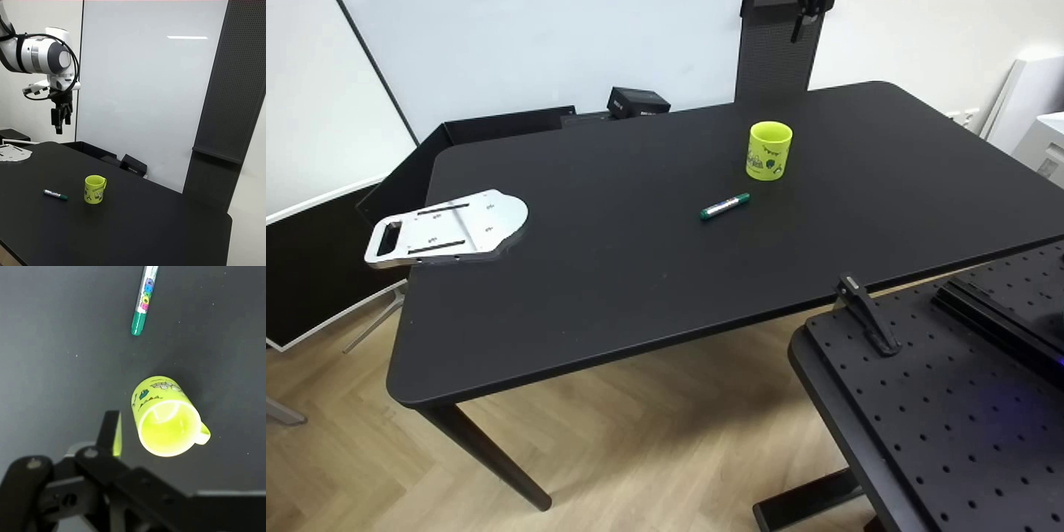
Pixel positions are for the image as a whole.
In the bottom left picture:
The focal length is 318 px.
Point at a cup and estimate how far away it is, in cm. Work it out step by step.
Location: (168, 423)
Endpoints: (142, 381), (183, 452)
Size in the image = √((183 - 142)² + (452 - 381)²) = 82 px
Real size ≈ 12.2 cm
Depth = focal length × real size / size in the image = 318 × 12.2 / 82 = 47.3 cm
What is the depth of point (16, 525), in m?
0.081
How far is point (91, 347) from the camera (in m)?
0.466
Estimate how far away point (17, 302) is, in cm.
42.8
